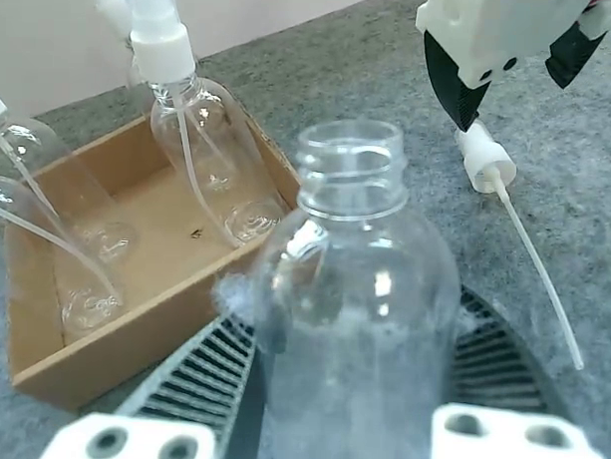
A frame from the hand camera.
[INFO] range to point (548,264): 20.9 centimeters
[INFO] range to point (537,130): 26.2 centimeters
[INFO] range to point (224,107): 20.3 centimeters
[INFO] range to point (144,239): 28.2 centimeters
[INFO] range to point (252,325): 11.2 centimeters
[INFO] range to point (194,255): 26.3 centimeters
